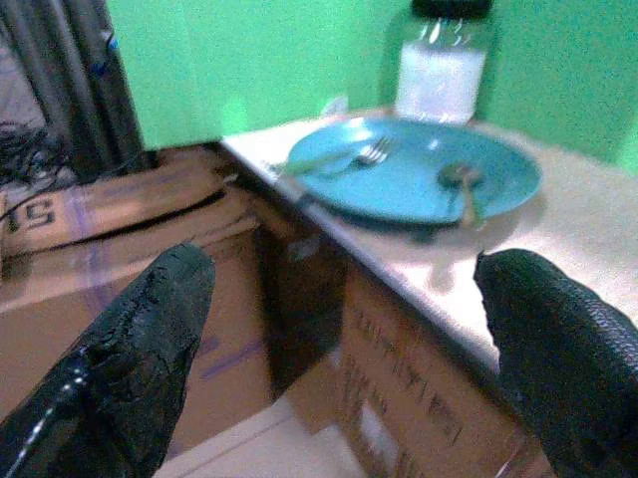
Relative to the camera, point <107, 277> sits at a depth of 21.4 inches.
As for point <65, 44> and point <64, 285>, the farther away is point <65, 44>.
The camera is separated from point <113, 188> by 29.1 inches.
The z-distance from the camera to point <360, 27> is 20.3 inches.
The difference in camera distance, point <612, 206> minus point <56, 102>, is -31.2 inches.
